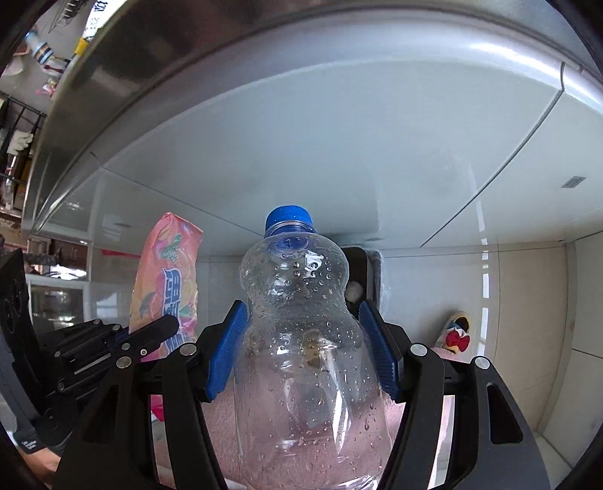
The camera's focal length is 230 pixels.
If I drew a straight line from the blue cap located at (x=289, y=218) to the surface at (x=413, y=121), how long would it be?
10 centimeters
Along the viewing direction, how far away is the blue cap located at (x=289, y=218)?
14 centimeters
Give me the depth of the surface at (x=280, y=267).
12 centimeters
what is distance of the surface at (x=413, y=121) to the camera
12 centimeters
